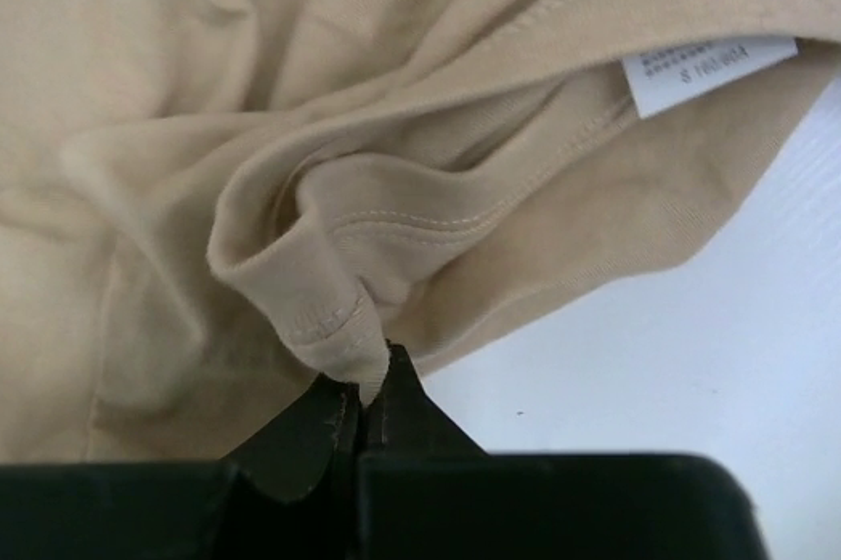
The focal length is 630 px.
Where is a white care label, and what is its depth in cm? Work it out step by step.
Location: (666, 77)
Edge pixels: (632, 88), (791, 38)
Apparent size = sqrt((791 - 632)**2 + (88 - 38)**2) = 167 px
Real size ~ 3.5 cm
Depth = focal length * real size / apparent size = 630 * 3.5 / 167 = 13.2 cm
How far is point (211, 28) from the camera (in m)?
0.14
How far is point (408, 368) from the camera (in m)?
0.12
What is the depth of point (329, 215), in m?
0.13
